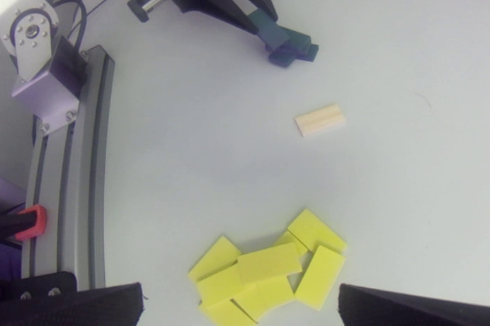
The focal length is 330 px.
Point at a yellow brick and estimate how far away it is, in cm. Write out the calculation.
Location: (324, 268)
Edges: (306, 304), (333, 251)
Apparent span = √((333 - 306)² + (304 - 251)²) = 59 px
True span ≈ 4.1 cm
Distance from the camera = focal length · true span / apparent span = 330 · 4.1 / 59 = 22.9 cm
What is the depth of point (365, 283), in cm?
21.6
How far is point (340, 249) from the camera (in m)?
0.22
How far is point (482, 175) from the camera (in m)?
0.22
